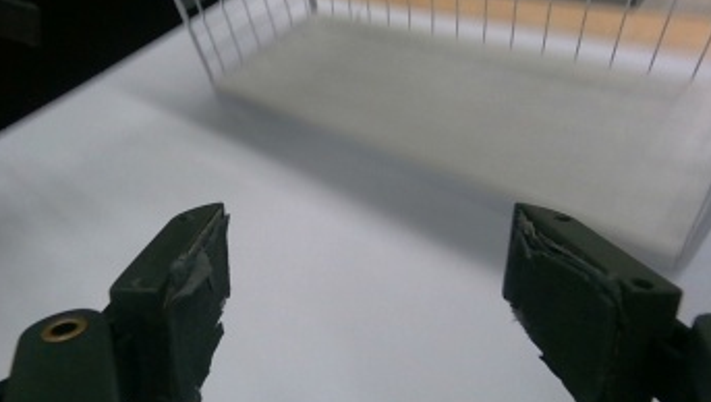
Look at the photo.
Estimate the distance between the camera and pixel (x=297, y=351).
[A] 0.460 meters [B] 1.600 meters [C] 0.857 meters [D] 0.246 meters
[D] 0.246 meters
Looking at this photo, what's the depth of pixel (x=651, y=249)?
[A] 0.238 meters [B] 0.406 meters [C] 0.694 meters [D] 1.185 meters
[A] 0.238 meters
Are the camera and pixel (x=685, y=179) more than 0.7 meters apart?
[A] No [B] Yes
[A] No
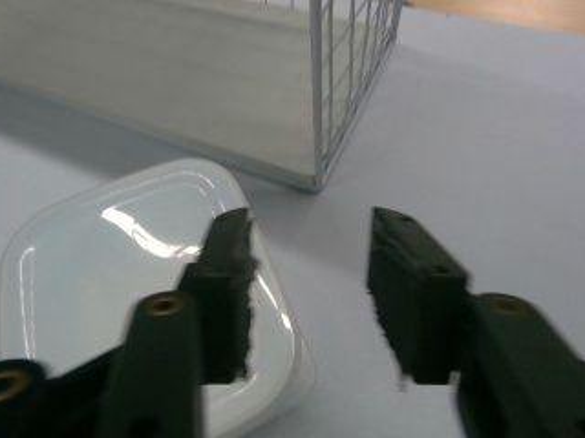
Estimate the distance between the camera and pixel (x=183, y=307).
[A] 0.068 meters [B] 0.016 meters [C] 0.034 meters
[A] 0.068 meters
Looking at this photo, what's the depth of pixel (x=547, y=188)?
[A] 0.249 meters [B] 0.116 meters
[A] 0.249 meters
Are the camera and pixel (x=4, y=194) more than 0.7 meters apart?
[A] Yes [B] No
[B] No
